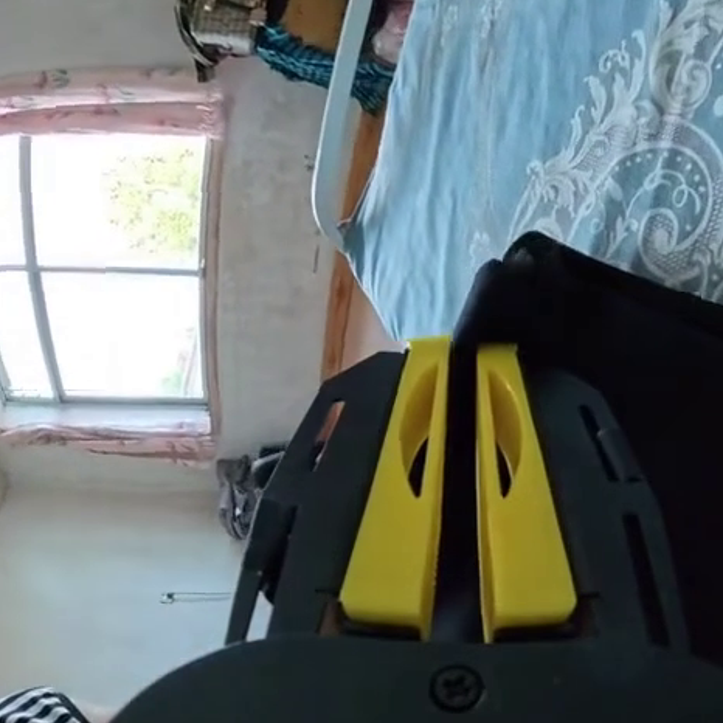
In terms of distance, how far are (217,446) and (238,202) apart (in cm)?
211.1

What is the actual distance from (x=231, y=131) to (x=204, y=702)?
115.94 inches

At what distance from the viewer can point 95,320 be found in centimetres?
323.4

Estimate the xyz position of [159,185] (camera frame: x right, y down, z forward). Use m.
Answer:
(-1.421, -1.164, 2.732)

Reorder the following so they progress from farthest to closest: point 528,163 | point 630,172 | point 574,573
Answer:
1. point 528,163
2. point 630,172
3. point 574,573

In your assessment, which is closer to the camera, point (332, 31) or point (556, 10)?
point (556, 10)

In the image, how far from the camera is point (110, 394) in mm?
3613

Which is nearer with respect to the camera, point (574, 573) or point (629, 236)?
point (574, 573)

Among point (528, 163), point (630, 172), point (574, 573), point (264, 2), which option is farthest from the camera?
point (264, 2)

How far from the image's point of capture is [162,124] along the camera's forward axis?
91.54 inches

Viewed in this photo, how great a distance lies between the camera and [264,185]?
2.74m

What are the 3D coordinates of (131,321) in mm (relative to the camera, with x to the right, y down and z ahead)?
(-1855, -305, 3300)

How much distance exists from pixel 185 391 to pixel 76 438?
1084mm

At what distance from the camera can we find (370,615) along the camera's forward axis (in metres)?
0.06

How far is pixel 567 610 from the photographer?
0.05 metres

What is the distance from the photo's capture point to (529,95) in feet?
0.92

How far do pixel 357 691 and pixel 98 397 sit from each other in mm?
4277

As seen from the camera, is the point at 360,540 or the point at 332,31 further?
the point at 332,31

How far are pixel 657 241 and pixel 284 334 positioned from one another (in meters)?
3.33

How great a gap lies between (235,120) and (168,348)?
186.7cm

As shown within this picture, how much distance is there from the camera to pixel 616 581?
2.18 inches

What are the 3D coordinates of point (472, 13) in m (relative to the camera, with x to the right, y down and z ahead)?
(0.096, -0.366, 0.361)

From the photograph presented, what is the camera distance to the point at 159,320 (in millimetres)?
3333
